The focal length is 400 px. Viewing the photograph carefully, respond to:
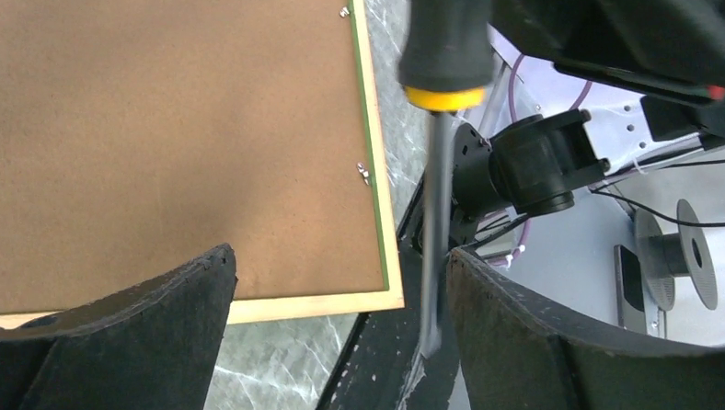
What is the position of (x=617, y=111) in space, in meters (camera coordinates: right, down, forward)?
(0.215, -0.079, 0.334)

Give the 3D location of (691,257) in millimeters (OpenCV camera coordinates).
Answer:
(585, 94, 707)

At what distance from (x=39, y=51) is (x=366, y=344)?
31.3 centimetres

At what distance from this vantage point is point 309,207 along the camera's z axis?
330 mm

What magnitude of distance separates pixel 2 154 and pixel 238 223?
0.14 m

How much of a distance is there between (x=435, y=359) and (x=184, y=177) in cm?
27.1

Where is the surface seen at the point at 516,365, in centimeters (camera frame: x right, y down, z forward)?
(3.3, 3.4, 8.5)

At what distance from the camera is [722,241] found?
85.4 centimetres

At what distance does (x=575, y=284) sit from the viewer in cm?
56.0

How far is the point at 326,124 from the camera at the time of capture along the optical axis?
366 mm

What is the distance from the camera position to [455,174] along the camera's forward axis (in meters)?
0.44

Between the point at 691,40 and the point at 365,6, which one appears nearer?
the point at 691,40

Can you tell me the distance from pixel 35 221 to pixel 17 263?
2.5 centimetres

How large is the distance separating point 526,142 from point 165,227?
0.30m

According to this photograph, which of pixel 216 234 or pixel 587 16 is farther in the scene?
pixel 216 234

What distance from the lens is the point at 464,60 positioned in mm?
78

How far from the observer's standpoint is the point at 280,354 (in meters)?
0.29

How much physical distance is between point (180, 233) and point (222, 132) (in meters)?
0.09

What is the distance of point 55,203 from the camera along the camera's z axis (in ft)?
0.75

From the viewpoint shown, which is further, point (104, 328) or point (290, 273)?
point (290, 273)

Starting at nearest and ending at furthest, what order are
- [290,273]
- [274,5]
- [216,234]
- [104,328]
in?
[104,328], [216,234], [290,273], [274,5]

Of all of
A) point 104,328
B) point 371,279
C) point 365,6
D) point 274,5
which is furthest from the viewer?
point 365,6

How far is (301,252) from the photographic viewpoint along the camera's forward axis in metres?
0.31
